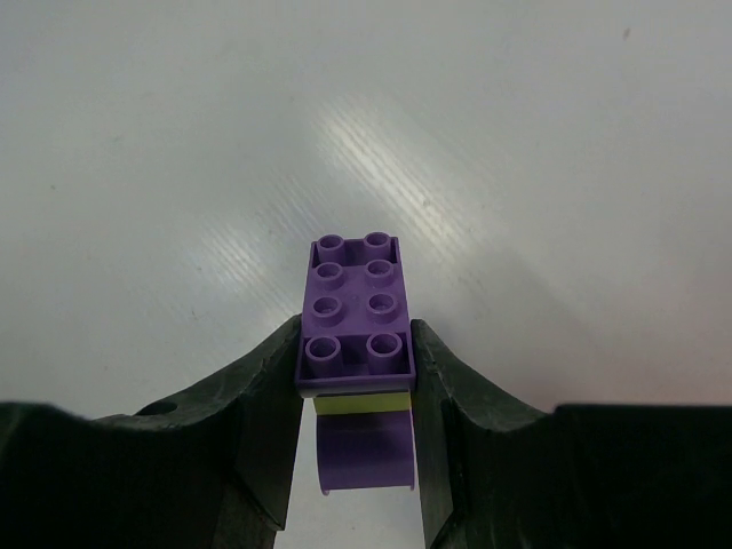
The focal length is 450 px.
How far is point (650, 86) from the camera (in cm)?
24.7
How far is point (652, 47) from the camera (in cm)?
24.9
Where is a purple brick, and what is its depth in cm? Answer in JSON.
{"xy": [357, 336], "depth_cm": 12.7}
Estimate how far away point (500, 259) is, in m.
0.257
